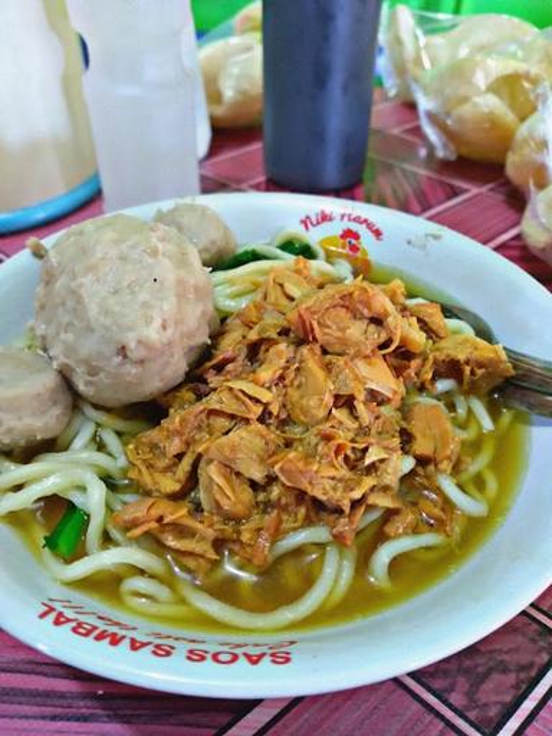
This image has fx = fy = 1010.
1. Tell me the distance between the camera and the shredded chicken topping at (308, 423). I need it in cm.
32.6
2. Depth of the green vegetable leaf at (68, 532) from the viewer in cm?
31.8
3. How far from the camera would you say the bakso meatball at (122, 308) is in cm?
31.1
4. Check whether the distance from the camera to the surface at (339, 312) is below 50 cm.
yes
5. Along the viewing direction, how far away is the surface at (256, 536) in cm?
31.6
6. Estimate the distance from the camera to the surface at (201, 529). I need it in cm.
31.5
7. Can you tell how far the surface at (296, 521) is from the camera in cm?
32.3
